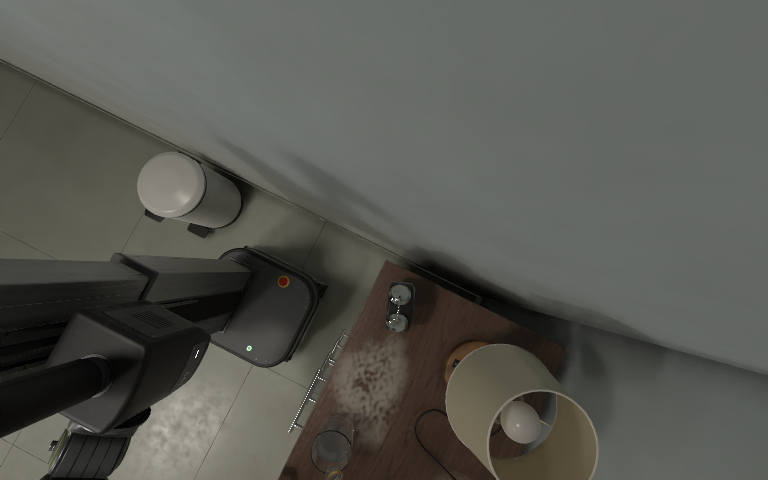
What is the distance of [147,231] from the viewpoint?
5.213ft

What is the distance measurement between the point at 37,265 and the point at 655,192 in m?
0.808

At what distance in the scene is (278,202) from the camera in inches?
63.10

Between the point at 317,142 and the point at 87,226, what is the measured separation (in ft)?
5.988

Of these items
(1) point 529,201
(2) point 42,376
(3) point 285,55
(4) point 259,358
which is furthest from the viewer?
(4) point 259,358

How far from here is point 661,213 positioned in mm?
170

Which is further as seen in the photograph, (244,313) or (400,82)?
(244,313)

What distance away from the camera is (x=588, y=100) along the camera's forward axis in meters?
0.122

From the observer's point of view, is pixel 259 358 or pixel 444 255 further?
pixel 259 358

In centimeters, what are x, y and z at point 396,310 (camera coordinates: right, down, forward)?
(2.4, 13.5, 64.0)

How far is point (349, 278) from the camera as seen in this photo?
5.158ft

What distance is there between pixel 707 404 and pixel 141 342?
0.832 metres

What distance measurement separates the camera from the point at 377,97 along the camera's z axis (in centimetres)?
19.5

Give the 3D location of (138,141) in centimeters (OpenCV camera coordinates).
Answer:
(-119.3, -47.9, 162.7)

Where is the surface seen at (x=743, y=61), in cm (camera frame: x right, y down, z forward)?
(9.2, -4.5, 8.5)

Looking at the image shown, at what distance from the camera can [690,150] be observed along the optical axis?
12.2cm

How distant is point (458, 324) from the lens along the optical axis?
0.749 m

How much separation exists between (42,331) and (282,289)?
2.593 ft

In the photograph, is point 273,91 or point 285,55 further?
point 273,91

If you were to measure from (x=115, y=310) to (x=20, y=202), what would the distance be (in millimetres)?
1625

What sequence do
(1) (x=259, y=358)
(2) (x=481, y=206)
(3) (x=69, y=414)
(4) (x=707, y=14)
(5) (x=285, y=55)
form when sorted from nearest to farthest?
(4) (x=707, y=14) < (5) (x=285, y=55) < (2) (x=481, y=206) < (3) (x=69, y=414) < (1) (x=259, y=358)

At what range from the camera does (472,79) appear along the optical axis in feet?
0.462

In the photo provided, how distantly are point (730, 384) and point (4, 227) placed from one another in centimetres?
253.5
